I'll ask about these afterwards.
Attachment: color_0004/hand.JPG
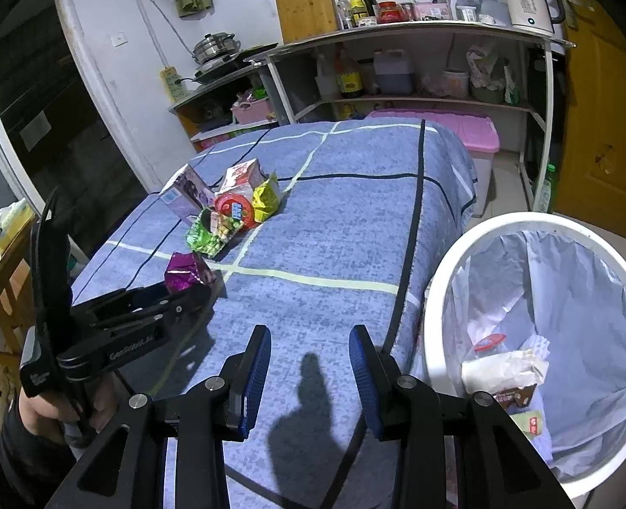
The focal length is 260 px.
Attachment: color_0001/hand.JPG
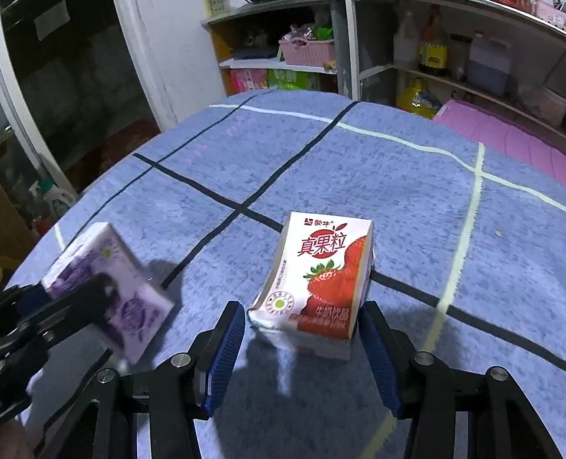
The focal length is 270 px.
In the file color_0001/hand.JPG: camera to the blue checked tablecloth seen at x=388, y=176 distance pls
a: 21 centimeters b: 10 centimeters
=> a: 21 centimeters
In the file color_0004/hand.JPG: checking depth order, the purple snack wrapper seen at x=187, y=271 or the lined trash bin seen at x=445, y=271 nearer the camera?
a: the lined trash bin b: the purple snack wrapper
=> a: the lined trash bin
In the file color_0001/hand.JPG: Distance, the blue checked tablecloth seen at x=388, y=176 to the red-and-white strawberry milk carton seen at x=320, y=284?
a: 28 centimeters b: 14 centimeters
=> b: 14 centimeters
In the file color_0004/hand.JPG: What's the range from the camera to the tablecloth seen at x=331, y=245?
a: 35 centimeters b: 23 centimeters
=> b: 23 centimeters
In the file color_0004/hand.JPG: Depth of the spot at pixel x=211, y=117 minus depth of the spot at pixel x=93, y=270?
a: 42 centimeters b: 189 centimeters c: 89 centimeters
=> c: 89 centimeters
